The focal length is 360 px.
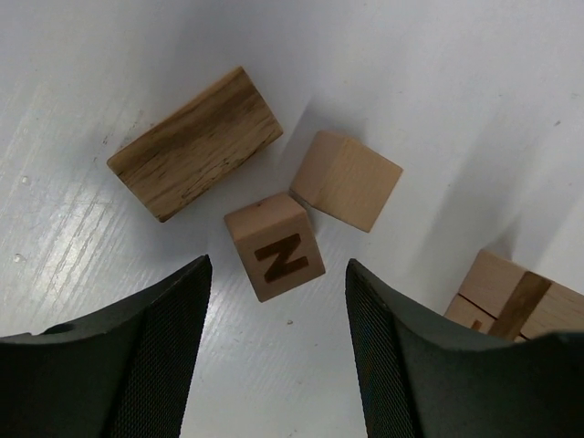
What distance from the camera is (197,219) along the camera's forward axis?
15.4 centimetres

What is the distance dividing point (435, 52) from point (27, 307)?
0.209 m

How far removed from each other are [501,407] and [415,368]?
21mm

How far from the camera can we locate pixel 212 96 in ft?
0.420

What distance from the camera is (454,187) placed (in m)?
0.189

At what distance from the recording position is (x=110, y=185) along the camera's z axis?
14.0 centimetres

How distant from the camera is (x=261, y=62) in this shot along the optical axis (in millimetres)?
142

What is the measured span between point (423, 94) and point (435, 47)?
0.068 ft

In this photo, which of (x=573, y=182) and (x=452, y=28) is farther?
(x=573, y=182)

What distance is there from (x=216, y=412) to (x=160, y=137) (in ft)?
0.478

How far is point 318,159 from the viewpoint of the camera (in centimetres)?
14.5

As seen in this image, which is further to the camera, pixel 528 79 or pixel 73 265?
pixel 528 79

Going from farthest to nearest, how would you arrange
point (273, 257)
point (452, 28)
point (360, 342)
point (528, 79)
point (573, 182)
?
point (573, 182)
point (528, 79)
point (452, 28)
point (273, 257)
point (360, 342)

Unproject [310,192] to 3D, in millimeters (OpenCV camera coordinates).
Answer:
(8, -11, 140)

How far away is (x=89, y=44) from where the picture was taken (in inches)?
4.88

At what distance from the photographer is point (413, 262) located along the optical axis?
19.7 centimetres

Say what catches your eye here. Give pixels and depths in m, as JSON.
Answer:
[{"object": "plain cube", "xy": [347, 180], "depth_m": 0.137}, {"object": "long block", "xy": [194, 143], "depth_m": 0.131}]

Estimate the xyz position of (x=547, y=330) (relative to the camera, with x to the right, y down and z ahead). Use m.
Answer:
(0.119, 0.051, 0.163)
